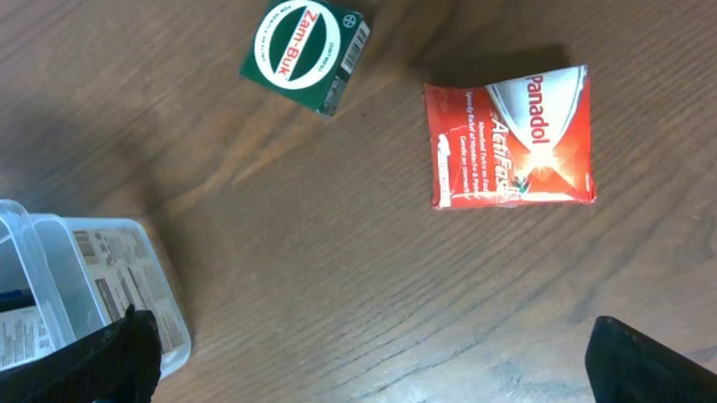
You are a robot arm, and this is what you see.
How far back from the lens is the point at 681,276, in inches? Somewhere near 9 in.
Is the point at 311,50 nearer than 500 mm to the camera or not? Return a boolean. True
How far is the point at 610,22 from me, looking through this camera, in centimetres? The depth is 24 cm.
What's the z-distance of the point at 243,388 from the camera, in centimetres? The point at 243,388 sits about 30 cm away.
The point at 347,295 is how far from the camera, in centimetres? Around 28 cm.
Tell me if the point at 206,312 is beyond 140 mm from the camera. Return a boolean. True
